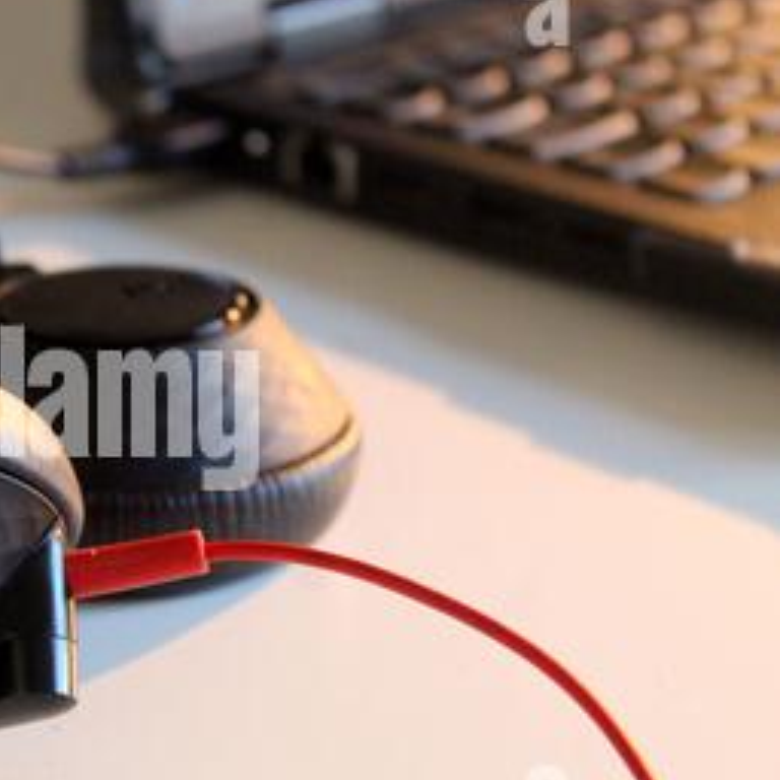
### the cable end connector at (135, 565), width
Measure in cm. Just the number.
0.7

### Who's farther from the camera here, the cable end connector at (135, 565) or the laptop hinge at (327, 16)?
laptop hinge

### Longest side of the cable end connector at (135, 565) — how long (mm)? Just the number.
20

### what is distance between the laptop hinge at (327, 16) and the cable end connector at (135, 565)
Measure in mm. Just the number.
273

